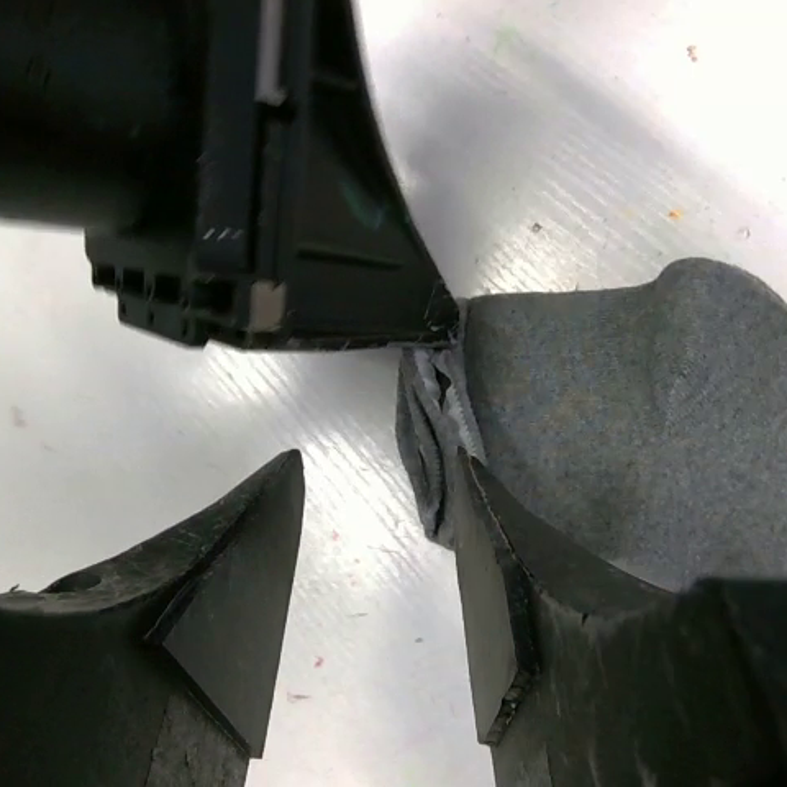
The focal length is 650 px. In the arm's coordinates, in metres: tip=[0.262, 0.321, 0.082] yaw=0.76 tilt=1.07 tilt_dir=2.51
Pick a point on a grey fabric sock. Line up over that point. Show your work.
Grey fabric sock: pixel (674, 418)
Going straight down, the gripper lands at: (444, 479)
Offset right in the picture ≈ 0.070 m
Offset up in the picture ≈ 0.019 m
Picture right, in the arm's axes = (cos(yaw), sin(yaw)) = (cos(0.76), sin(0.76)) = (0.725, 0.689)
Picture up, in the arm's axes = (-sin(yaw), cos(yaw)) = (-0.689, 0.725)
Move = offset right · picture right + offset up · picture up = 0.070 · (0.725, 0.689) + 0.019 · (-0.689, 0.725) = (0.038, 0.062) m
New position = tip + move = (0.262, 0.321) + (0.038, 0.062) = (0.300, 0.383) m
Distance to move = √(0.038² + 0.062²) = 0.073 m
Already lined up (within 0.02 m)? 0.073 ≥ 0.02, so no
